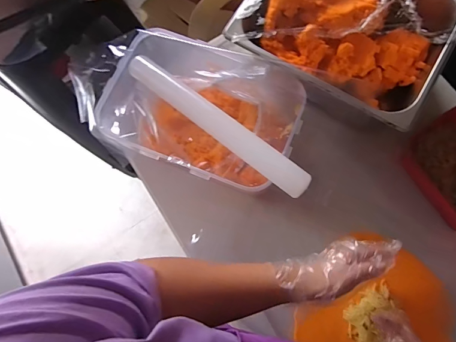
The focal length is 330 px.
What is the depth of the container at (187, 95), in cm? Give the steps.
Edges: (92, 127), (310, 178)
Physical span ~ 37.0 cm
Span in the image = sqrt((310 - 92)**2 + (178 - 127)**2) = 224 px
Depth = focal length * physical span / span in the image = 330 * 37.0 / 224 = 54.5 cm
